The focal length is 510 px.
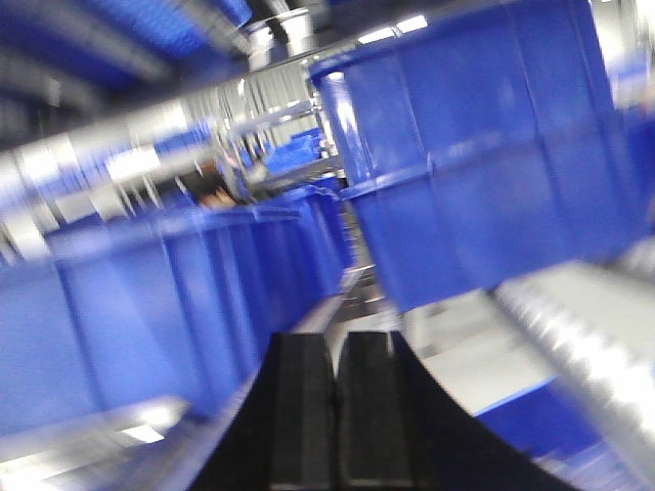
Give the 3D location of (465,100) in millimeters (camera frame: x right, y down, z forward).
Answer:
(157, -150, 583)

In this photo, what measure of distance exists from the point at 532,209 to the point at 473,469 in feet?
1.839

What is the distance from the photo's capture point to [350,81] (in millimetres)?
596

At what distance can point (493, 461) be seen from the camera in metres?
0.072

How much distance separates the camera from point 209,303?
0.417m

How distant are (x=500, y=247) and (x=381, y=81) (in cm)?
24.0

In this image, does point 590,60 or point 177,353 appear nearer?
point 177,353

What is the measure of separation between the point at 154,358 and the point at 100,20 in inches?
22.73

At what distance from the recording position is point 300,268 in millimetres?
698

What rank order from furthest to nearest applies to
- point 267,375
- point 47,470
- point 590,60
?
point 590,60, point 47,470, point 267,375

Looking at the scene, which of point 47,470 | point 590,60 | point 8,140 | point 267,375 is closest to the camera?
point 267,375

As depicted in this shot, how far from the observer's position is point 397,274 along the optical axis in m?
0.618

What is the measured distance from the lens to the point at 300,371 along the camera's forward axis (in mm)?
98

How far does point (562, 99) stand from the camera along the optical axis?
0.571 metres

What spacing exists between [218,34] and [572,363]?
80.0cm

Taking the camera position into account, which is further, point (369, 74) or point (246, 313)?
point (369, 74)

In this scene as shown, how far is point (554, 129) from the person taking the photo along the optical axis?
573 mm

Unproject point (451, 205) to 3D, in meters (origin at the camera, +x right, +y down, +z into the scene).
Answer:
(0.145, -0.030, 0.595)

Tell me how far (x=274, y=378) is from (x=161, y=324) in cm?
34.3

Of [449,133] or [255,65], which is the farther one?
[255,65]

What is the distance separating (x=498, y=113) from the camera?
58.1 cm

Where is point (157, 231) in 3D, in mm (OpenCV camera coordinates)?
(-136, 1, 400)

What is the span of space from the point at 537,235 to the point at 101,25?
692 mm
